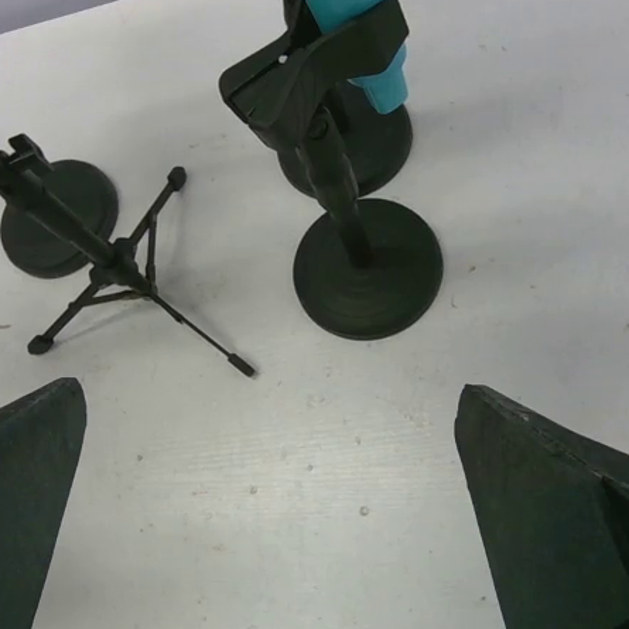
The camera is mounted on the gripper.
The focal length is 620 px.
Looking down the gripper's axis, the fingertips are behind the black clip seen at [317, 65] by 16.6cm.
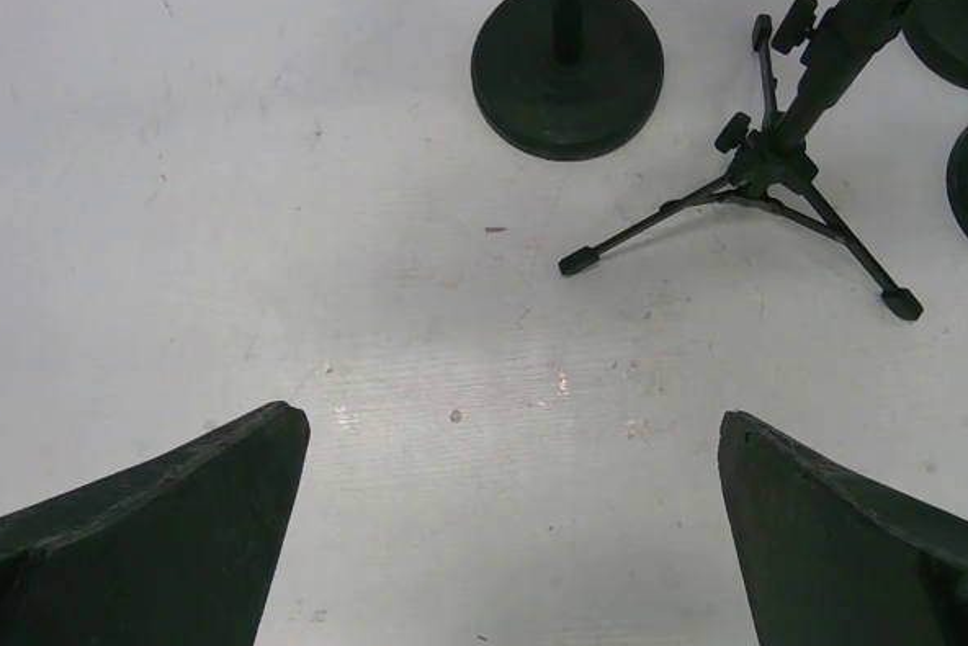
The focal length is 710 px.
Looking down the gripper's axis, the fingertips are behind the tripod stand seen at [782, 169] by 20.5cm.
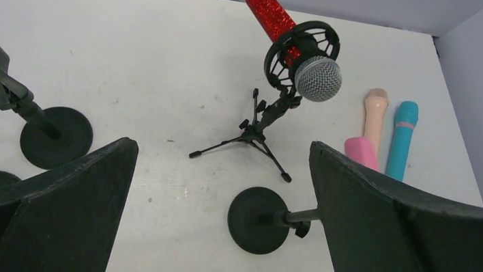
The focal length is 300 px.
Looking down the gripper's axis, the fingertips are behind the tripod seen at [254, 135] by 21.8cm.
